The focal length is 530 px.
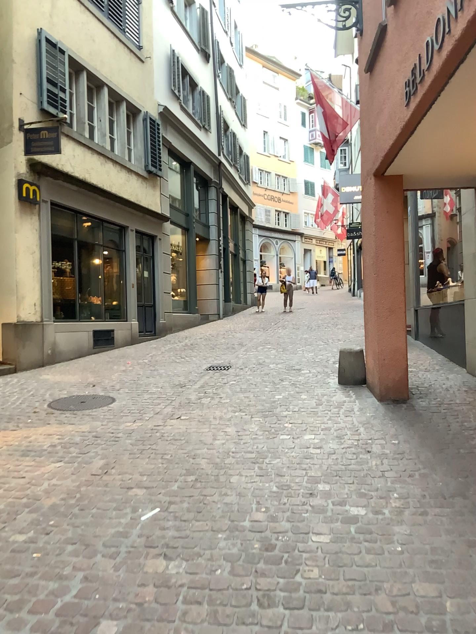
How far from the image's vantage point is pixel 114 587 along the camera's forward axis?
2266 millimetres

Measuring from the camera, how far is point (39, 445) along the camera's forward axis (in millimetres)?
4383

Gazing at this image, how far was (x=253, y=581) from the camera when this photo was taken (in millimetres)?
2246

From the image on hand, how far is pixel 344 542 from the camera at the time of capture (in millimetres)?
2529

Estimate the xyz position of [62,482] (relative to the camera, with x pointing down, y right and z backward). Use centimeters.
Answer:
(115, -116, -352)

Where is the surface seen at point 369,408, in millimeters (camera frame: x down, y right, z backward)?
(913, 1226, -4891)

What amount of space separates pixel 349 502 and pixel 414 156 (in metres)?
2.99

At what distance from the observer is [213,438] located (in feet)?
14.1

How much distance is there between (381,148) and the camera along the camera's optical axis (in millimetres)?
4500

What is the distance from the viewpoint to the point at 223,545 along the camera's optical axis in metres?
2.57

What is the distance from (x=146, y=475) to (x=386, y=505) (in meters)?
1.58

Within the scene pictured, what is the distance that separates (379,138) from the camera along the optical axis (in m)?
4.56

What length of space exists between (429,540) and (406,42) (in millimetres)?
3115

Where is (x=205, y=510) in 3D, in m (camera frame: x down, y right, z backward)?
(1.12, -0.18, -2.97)

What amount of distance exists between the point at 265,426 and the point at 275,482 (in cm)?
129

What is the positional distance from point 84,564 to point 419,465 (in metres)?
2.14

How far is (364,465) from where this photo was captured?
3.50 m
